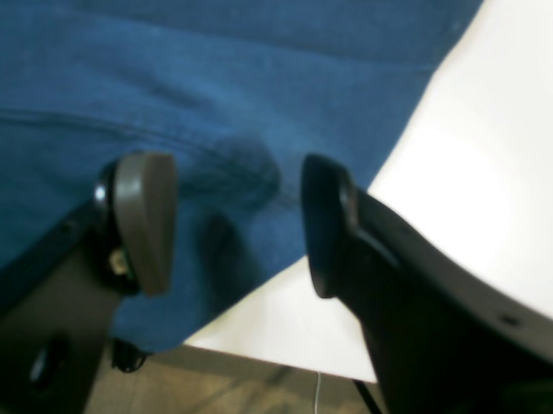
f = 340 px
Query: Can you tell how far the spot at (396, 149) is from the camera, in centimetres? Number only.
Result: 15
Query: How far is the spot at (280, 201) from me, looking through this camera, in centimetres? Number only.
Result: 14
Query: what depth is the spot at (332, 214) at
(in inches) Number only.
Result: 4
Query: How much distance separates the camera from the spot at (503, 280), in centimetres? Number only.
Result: 16
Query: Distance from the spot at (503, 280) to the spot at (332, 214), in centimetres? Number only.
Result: 12
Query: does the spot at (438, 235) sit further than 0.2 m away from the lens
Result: No.
